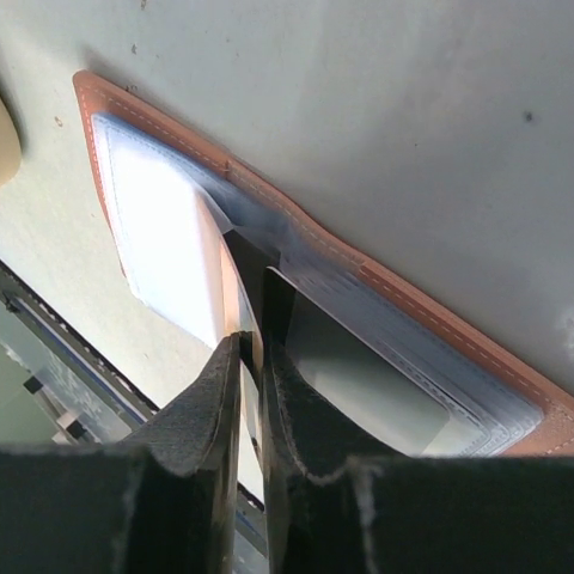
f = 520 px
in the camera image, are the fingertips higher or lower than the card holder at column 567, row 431 higher
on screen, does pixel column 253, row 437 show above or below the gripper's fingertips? below
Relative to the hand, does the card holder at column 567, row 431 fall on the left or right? right
